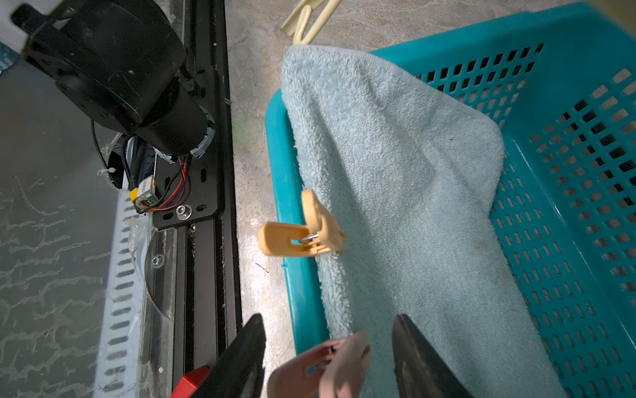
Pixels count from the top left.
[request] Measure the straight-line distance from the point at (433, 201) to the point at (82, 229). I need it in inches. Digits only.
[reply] 13.9
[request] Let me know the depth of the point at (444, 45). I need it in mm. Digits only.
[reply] 177
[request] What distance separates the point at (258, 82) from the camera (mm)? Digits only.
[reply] 315
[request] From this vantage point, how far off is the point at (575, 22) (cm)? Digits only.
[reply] 16.9
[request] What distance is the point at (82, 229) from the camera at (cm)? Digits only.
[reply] 27.1
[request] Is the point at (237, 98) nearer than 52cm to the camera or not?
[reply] Yep.
